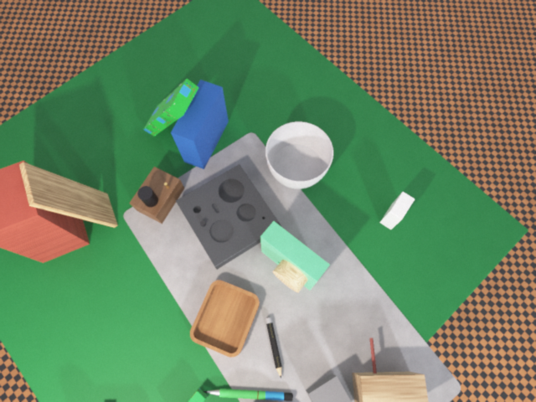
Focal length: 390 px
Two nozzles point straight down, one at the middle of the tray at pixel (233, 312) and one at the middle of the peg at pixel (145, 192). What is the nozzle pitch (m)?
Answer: Around 0.216 m.
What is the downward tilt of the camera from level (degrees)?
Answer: Around 70°.
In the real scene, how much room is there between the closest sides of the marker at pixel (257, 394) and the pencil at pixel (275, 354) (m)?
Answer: Around 0.018 m.
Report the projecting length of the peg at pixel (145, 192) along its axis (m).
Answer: Around 0.034 m.
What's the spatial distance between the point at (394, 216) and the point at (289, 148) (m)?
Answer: Around 0.215 m.
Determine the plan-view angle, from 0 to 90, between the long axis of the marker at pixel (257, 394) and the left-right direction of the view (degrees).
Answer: Around 3°.
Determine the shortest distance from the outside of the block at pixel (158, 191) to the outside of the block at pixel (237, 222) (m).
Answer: Around 0.007 m.
